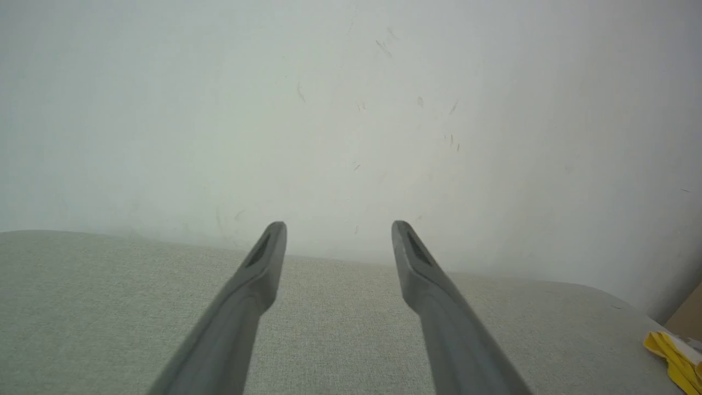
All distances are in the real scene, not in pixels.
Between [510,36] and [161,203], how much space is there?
676mm

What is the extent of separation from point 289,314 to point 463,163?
0.402 meters

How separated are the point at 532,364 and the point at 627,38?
0.592 meters

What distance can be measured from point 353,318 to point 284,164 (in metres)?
0.289

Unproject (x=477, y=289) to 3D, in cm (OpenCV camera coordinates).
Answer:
(19.2, 15.1, 40.2)

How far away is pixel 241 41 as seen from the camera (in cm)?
40.3

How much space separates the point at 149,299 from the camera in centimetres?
26.7

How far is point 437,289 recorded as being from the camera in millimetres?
72

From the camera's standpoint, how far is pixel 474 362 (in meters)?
0.055

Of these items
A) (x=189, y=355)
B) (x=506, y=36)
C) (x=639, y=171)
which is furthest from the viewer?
(x=639, y=171)

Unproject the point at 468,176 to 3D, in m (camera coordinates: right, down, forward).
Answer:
(0.229, -0.024, 0.522)

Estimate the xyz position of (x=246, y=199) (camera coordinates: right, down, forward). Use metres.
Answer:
(-0.191, 0.020, 0.499)

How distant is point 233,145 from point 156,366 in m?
0.337

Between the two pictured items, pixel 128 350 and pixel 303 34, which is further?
pixel 303 34

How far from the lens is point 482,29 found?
430mm

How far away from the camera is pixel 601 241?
61.5 centimetres

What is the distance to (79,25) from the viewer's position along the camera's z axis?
0.373 meters

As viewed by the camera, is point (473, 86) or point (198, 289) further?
point (473, 86)

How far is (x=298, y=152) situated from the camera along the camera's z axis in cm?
47.4

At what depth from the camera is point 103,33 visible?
0.381m

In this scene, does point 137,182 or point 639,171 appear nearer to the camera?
point 137,182

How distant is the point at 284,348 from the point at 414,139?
0.380 metres

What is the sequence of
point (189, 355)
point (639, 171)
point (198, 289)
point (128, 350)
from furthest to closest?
1. point (639, 171)
2. point (198, 289)
3. point (128, 350)
4. point (189, 355)
